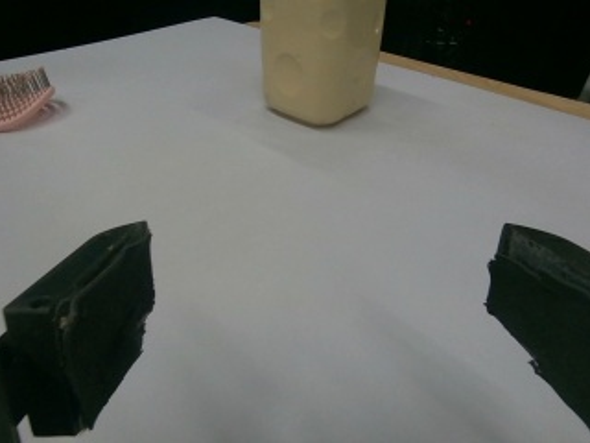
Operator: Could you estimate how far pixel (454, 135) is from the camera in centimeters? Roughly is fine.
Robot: It's 34 cm away.
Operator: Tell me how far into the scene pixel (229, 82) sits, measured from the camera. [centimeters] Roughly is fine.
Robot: Looks like 43 cm.
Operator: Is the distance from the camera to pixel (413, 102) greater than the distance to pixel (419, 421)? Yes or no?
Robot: Yes
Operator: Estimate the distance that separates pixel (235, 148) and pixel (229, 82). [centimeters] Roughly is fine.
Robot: I get 14 cm.
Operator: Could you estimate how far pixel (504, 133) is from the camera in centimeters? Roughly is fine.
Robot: Somewhere near 34 cm.
